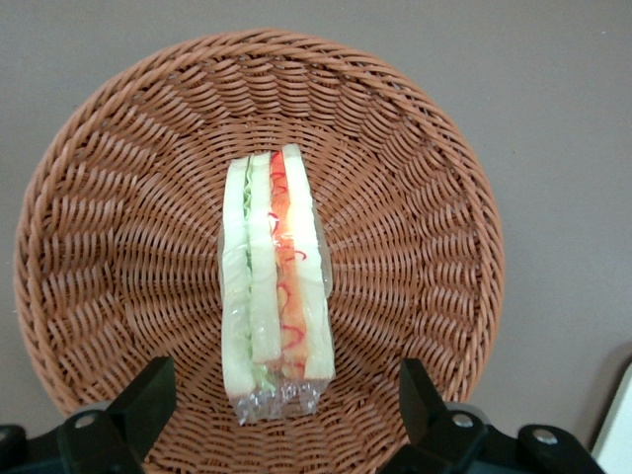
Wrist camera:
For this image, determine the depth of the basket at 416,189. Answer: 26.5 cm.
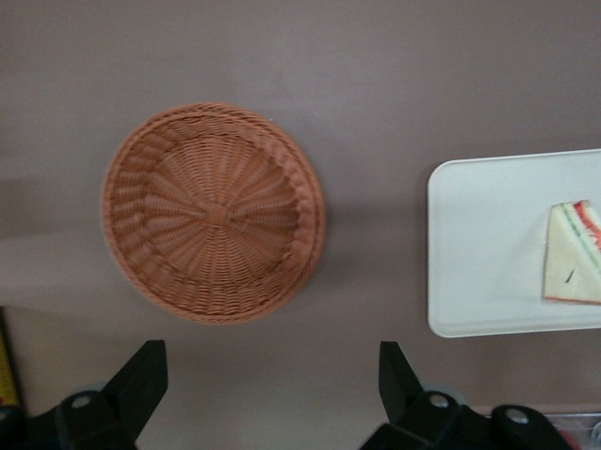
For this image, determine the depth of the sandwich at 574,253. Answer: 52.2 cm.
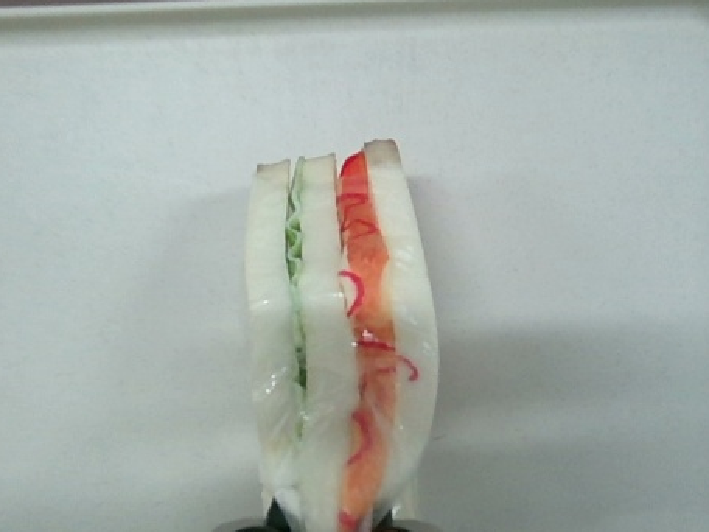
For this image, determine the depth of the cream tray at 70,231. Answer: 23.8 cm.
